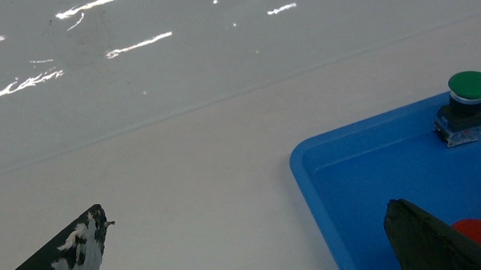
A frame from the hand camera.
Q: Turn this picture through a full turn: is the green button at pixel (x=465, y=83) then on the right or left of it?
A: right
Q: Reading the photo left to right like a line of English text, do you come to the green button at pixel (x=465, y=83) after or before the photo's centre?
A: after
